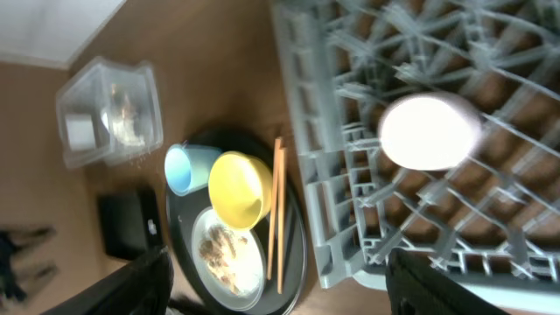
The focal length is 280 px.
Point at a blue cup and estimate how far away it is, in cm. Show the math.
Pixel: (191, 158)
Endpoints: (192, 145), (192, 191)
Size in the image = 191 − 145 = 46 px
Actual size ≈ 7.4 cm
Distance = focal length × actual size ÷ size in the image = 280 × 7.4 ÷ 46 = 45.0 cm
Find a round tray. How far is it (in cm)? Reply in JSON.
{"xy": [228, 139], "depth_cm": 49.7}
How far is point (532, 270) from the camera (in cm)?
25.4
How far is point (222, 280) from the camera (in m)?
0.530
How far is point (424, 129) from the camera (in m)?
0.214
